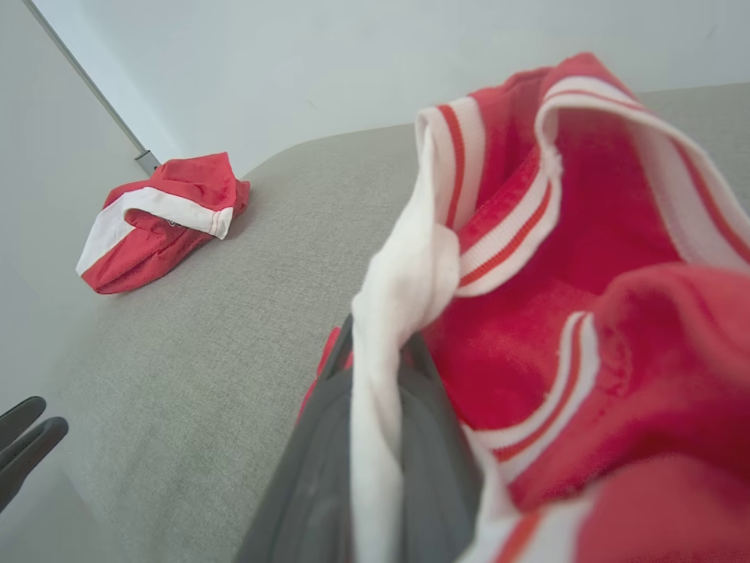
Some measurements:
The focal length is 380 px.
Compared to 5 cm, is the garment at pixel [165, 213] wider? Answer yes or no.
Yes

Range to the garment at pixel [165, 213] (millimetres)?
About 365 mm from the camera.

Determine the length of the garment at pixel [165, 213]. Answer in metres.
About 0.19 m.

